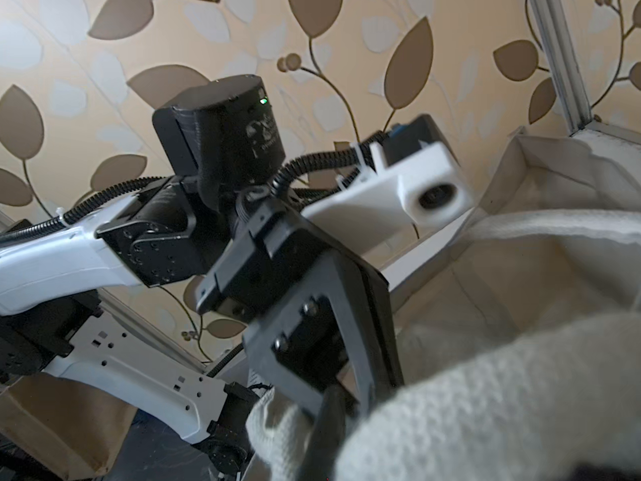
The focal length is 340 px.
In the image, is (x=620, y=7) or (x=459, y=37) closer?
(x=620, y=7)

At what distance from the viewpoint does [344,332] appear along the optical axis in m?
0.15

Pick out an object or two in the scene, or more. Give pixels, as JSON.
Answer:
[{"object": "strap", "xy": [543, 389]}]

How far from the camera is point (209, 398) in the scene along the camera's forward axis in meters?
0.48

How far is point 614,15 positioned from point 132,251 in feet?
2.25

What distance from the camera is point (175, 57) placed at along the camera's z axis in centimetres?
57.5

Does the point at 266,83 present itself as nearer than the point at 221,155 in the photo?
No

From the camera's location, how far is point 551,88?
623 mm

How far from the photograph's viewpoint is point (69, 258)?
0.28 meters

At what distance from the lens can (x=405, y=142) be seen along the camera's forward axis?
0.568ft

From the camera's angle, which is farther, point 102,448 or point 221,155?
point 102,448

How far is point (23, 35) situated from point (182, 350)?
0.65m

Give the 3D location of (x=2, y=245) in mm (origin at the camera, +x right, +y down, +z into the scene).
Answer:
(-265, 2, 319)

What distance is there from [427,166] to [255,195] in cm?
10.8

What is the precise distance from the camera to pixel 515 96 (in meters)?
0.63

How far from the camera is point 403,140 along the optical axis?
0.573 feet

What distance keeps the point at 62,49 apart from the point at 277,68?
33.3 centimetres

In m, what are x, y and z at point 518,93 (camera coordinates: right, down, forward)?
(0.400, -0.278, 0.625)
